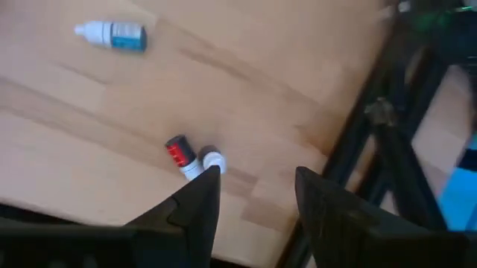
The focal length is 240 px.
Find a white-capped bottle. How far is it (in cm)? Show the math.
Pixel: (121, 36)
Edge pixels: (74, 28), (146, 38)
Size in the image = √((146 - 74)² + (38 - 28)²) = 73 px
True size ≈ 5.3 cm
Depth = focal length · true size / size in the image = 240 · 5.3 / 73 = 17.4 cm
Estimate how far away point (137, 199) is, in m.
0.222
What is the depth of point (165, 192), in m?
0.227
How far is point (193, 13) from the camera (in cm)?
20.3
